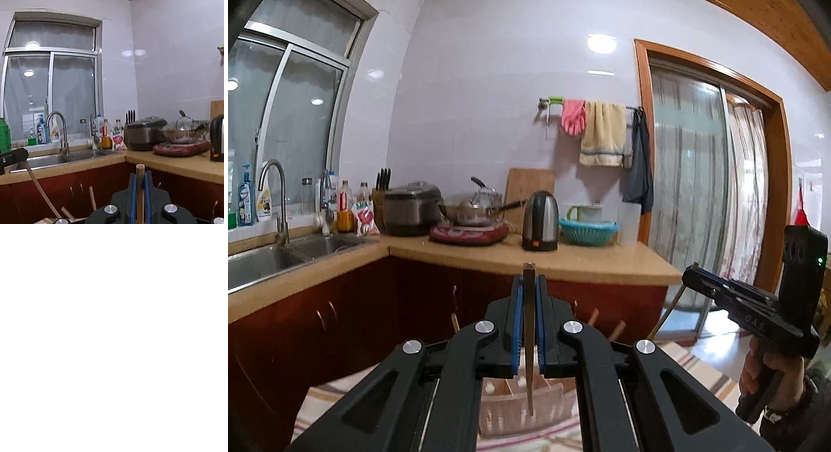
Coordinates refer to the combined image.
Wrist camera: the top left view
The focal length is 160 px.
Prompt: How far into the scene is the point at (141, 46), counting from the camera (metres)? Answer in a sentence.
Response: The range from the camera to the point at (141, 46) is 1.819 metres.

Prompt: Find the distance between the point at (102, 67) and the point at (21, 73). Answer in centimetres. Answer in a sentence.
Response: The direct distance between the point at (102, 67) and the point at (21, 73) works out to 92.1 centimetres.

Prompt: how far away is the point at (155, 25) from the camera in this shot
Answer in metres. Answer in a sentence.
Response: The camera is separated from the point at (155, 25) by 1.590 metres.

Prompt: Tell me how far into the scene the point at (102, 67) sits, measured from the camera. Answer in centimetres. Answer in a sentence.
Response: The camera is separated from the point at (102, 67) by 172.7 centimetres.

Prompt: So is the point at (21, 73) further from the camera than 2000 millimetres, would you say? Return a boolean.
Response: false

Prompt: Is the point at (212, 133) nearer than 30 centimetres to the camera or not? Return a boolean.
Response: false

